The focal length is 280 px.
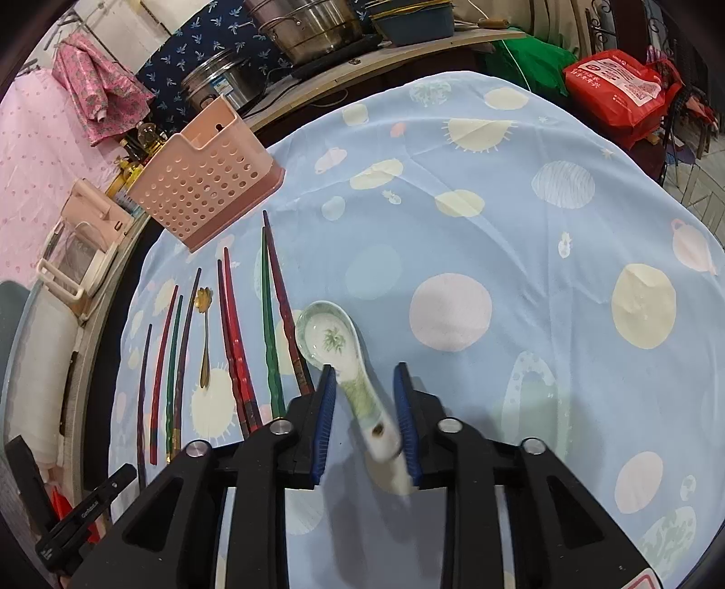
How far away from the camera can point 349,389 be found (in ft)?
0.491

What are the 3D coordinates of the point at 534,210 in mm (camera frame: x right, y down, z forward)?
(108, -60, 148)

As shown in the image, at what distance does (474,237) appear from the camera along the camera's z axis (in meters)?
0.159

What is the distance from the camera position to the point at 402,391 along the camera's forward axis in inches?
4.16

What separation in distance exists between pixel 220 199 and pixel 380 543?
37.8 cm

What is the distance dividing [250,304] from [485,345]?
0.620ft

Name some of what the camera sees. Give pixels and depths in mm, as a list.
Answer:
- ceramic spoon (335, 344): 164 mm

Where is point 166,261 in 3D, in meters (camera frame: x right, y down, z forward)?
(-0.348, -0.076, 0.399)

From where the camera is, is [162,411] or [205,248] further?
[205,248]

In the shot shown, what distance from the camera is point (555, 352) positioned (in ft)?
0.364

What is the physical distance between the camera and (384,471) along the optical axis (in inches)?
4.82

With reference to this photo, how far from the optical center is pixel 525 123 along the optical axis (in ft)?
0.553

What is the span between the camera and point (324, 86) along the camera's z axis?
1.548 ft

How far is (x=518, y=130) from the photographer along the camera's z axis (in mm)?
172

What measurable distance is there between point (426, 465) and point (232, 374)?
0.578 feet

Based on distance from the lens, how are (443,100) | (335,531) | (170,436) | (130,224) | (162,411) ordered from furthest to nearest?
(130,224) → (443,100) → (162,411) → (170,436) → (335,531)

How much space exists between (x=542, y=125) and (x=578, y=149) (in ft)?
0.139

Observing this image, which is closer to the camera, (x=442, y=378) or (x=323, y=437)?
(x=323, y=437)
